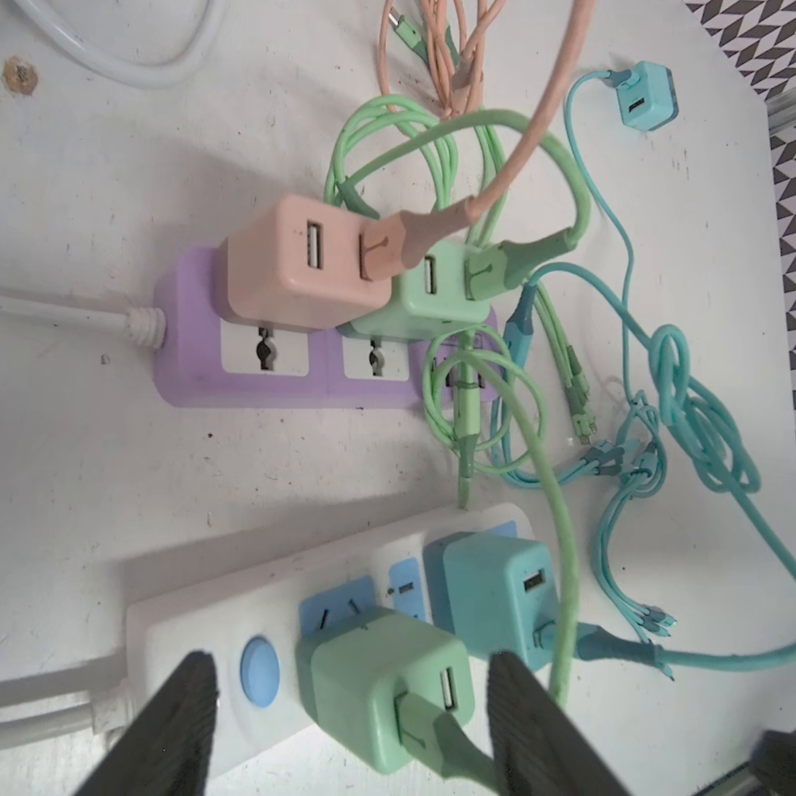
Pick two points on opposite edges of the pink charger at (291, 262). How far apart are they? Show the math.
True span ~ 4.2 cm
Opposite edges: (225, 262), (360, 262)
Span in the image = 360 - 225 = 135 px
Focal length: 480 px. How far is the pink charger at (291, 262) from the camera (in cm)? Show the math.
Distance = focal length * true span / span in the image = 480 * 4.2 / 135 = 14.9 cm
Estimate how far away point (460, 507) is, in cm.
24.3
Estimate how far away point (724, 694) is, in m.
0.414
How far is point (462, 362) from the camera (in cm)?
21.6
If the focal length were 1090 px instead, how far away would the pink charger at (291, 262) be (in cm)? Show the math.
Distance = focal length * true span / span in the image = 1090 * 4.2 / 135 = 33.9 cm
